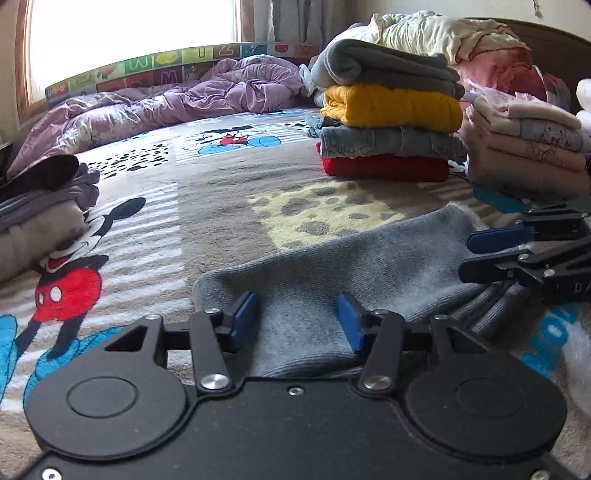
Looking through the camera, the Mickey Mouse blanket at (221, 192) is about 33.5 centimetres away.
The spot at (320, 177) and the folded grey knit garment at (332, 266) differ in depth, and the closer of them is the folded grey knit garment at (332, 266).
The estimated depth of the spot at (210, 74) from the camera is 128.3 centimetres.
The camera depth at the purple duvet at (166, 107) is 103.2 centimetres.
The camera depth at the spot at (472, 200) is 31.0 centimetres.
Of the spot at (345, 143) and the spot at (308, 316), the one sitting further away is the spot at (345, 143).
